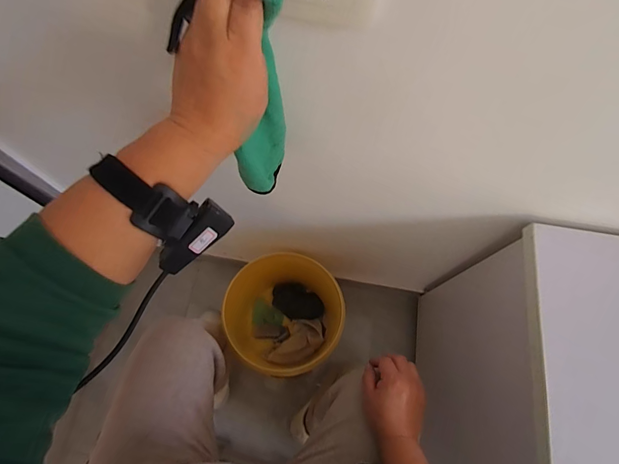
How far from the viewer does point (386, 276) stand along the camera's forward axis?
0.956m

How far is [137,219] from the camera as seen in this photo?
0.249m

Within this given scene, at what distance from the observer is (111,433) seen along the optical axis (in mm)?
467

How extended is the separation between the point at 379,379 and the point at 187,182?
15.37 inches

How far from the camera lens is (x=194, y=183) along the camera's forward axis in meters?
0.275

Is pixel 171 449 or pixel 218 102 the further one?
pixel 171 449

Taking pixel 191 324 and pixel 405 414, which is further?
pixel 191 324

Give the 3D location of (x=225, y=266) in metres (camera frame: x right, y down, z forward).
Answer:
(-0.239, 0.099, 1.003)

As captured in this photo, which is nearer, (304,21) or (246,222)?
(304,21)

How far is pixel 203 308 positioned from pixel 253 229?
0.880ft

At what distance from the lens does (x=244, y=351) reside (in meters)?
0.923

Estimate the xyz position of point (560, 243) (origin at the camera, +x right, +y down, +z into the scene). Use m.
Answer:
(0.549, 0.026, 0.769)

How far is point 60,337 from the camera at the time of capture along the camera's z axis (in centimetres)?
24.3

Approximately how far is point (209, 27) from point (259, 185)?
183mm

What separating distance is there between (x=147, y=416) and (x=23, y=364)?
0.301 metres

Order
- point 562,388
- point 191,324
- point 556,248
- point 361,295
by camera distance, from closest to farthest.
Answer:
point 191,324 → point 562,388 → point 556,248 → point 361,295

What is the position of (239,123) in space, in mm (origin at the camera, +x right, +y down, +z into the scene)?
(-54, -83, 270)

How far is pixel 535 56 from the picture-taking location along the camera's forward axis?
556mm

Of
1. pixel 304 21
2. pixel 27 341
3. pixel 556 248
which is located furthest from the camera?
pixel 556 248

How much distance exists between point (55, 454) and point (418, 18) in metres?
1.205

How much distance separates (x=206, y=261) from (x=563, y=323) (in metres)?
0.864

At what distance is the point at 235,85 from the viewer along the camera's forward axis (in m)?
0.250

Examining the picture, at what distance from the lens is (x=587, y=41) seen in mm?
506
